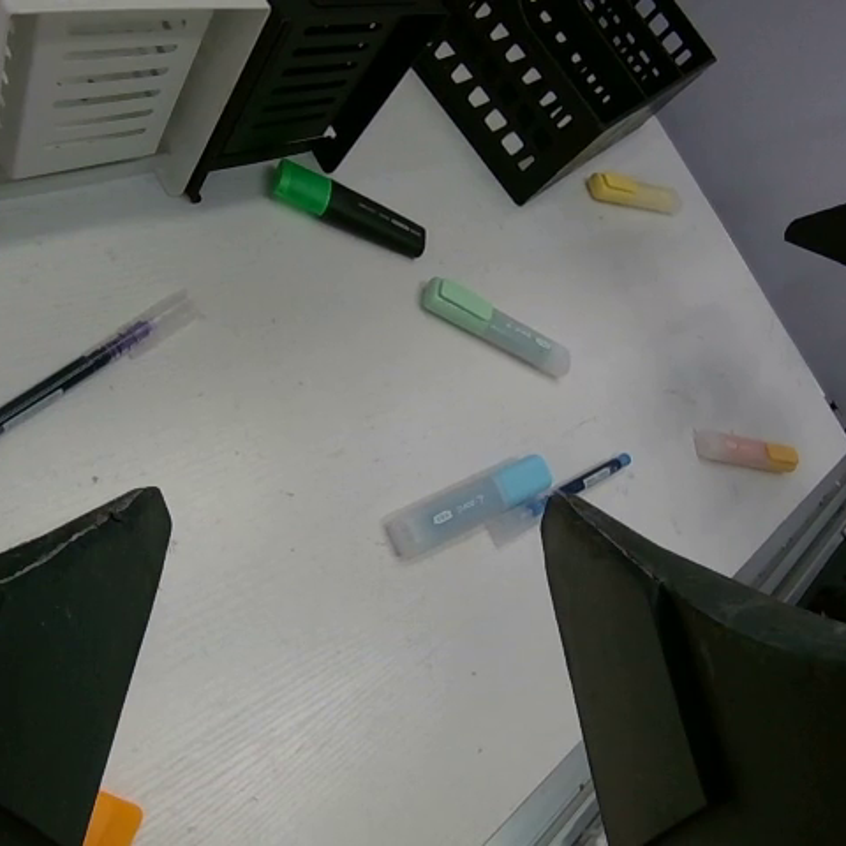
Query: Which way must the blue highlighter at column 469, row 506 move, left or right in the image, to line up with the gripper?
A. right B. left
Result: B. left
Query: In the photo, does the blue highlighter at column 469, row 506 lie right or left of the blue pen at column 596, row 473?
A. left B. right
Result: A. left
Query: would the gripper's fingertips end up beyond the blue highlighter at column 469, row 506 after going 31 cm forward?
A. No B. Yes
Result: B. Yes
